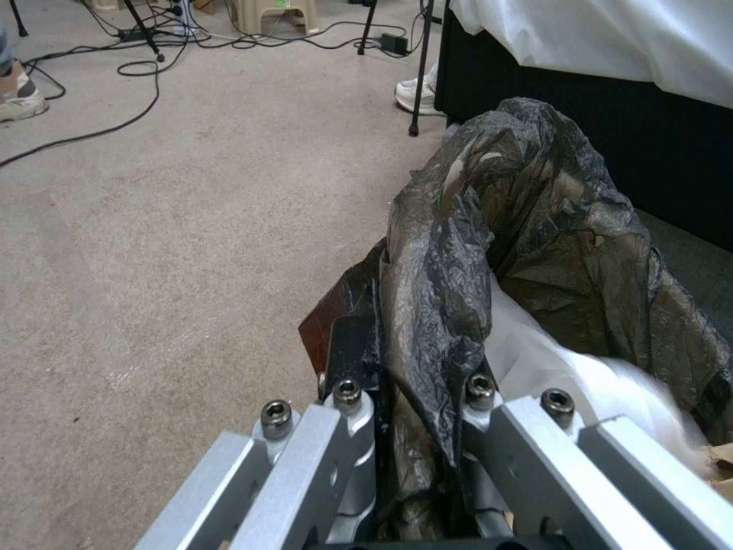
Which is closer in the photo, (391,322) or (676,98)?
(391,322)

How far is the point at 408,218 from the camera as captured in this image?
0.136 meters

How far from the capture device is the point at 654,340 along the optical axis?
18.3cm

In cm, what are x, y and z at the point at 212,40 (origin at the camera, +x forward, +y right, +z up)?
(160.3, -66.6, 77.9)

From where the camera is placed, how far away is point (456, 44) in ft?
2.263

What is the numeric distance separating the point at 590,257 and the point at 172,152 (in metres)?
1.063

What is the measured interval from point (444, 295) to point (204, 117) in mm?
1212

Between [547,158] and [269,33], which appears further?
[269,33]

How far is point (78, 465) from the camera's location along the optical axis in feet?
1.601

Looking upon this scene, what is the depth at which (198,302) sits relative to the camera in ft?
2.221

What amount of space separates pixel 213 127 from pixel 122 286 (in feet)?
1.789

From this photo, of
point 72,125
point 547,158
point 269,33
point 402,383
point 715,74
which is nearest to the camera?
point 402,383

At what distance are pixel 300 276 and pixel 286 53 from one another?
3.669ft

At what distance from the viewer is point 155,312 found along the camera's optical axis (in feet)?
2.152

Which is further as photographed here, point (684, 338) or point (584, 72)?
point (584, 72)

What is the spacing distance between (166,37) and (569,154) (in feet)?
6.050

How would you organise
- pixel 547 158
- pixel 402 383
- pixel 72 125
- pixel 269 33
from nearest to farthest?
1. pixel 402 383
2. pixel 547 158
3. pixel 72 125
4. pixel 269 33

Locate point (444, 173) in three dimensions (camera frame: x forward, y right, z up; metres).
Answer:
(0.145, 0.031, 0.031)

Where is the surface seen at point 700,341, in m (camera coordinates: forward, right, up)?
(0.174, 0.158, -0.022)

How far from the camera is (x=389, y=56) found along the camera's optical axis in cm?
163.9

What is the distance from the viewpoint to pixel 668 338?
0.590ft

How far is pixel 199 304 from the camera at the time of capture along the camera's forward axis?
0.672 meters

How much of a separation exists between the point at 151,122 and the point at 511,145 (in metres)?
1.210
